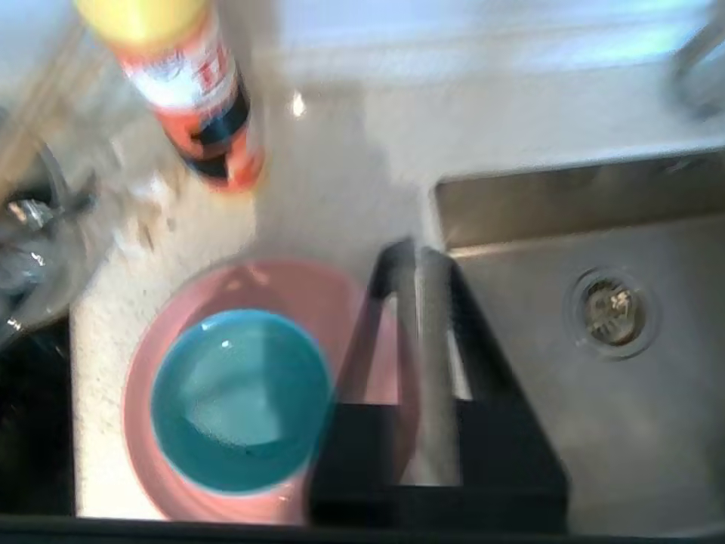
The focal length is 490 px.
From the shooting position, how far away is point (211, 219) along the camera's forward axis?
15.15 inches

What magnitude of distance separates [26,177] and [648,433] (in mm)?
677

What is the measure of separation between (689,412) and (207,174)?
0.613 m

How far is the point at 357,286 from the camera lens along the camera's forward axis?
0.372 meters

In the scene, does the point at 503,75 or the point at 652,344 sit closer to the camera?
the point at 503,75

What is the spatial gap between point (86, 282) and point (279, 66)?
22.4cm

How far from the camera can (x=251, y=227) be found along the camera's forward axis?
0.386m

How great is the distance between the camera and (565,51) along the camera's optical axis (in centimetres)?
43.3

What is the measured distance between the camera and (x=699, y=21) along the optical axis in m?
0.429

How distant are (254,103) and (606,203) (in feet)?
1.269

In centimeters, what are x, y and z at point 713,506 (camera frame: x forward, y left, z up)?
(56.4, -41.1, -27.5)

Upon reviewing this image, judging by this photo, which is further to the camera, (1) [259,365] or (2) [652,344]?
(2) [652,344]

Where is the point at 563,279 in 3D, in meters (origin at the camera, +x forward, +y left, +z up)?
(0.620, -0.253, -0.010)

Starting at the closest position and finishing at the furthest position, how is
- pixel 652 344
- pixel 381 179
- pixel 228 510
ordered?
1. pixel 228 510
2. pixel 381 179
3. pixel 652 344

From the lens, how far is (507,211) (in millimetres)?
507

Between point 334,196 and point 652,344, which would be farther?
point 652,344

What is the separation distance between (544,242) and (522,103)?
0.780 ft

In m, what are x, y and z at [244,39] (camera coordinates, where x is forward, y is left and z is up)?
(0.371, 0.089, 0.174)

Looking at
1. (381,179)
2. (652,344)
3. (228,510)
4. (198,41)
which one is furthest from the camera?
(652,344)

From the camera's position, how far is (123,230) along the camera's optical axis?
0.372 meters

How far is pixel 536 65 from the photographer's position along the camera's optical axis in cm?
44.0

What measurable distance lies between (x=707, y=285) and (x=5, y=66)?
0.778 meters

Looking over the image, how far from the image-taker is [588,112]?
43.8 centimetres
